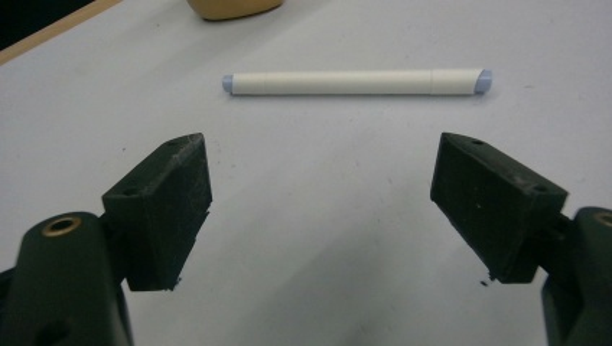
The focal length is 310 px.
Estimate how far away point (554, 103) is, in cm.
14.9
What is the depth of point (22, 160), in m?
0.201
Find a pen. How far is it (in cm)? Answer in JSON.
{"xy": [466, 81], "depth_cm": 15.5}
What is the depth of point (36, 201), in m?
0.178
